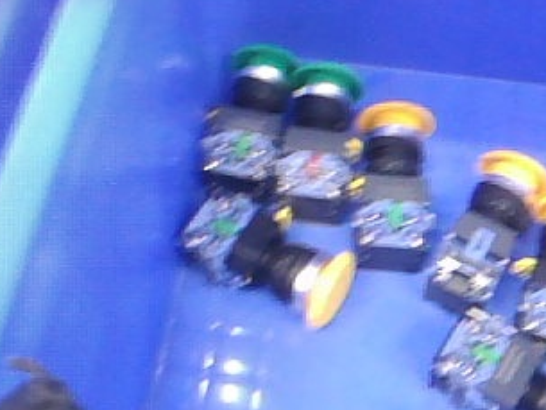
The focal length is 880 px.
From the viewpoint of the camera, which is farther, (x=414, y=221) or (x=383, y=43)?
(x=383, y=43)

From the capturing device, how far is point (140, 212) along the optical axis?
1.152 ft

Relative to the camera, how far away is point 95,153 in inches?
11.73

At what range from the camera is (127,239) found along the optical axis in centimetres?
33.9

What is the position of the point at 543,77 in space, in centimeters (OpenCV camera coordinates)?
(14.5, -6.8, 46.6)

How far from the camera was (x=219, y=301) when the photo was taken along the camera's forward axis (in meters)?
0.408

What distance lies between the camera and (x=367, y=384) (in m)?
0.388

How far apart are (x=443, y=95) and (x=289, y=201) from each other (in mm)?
115

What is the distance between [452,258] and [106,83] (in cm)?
17.3

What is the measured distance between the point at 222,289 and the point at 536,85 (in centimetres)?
20.4

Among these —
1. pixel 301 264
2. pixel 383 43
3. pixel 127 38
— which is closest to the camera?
pixel 127 38

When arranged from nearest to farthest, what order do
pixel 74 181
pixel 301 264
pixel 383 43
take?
1. pixel 74 181
2. pixel 301 264
3. pixel 383 43

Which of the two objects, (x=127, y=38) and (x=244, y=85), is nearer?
(x=127, y=38)

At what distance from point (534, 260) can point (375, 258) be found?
7.3cm

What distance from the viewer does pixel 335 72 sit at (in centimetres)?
43.9

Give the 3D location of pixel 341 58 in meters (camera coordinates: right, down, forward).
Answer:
(0.037, -0.079, 0.478)

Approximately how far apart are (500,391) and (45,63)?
0.219 m

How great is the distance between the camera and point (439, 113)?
46.6 cm

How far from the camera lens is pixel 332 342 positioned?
0.398m

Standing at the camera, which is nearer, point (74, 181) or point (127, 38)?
point (74, 181)

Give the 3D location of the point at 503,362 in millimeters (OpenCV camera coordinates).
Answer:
(98, 67, 367)

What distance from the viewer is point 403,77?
47.7 centimetres

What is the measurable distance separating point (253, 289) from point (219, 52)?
0.121 metres
